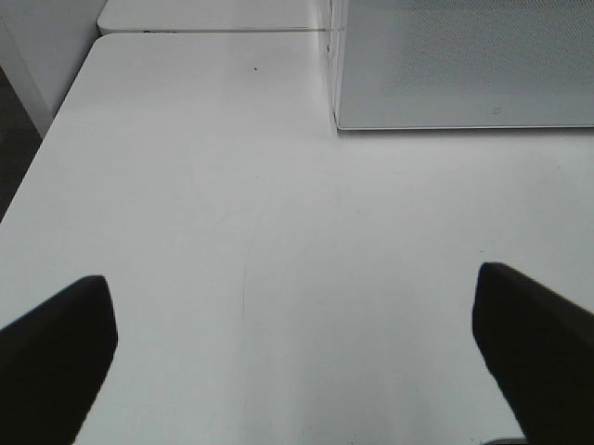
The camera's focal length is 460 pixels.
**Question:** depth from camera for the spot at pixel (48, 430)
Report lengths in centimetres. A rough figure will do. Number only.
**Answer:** 9

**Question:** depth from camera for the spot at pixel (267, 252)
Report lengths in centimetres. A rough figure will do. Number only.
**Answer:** 44

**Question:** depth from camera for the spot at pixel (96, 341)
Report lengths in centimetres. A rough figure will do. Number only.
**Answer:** 11

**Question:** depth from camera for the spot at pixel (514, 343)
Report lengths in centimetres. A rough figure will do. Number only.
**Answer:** 10

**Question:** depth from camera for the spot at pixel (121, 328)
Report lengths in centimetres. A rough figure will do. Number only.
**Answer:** 39

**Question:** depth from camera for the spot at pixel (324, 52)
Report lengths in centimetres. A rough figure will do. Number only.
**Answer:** 66

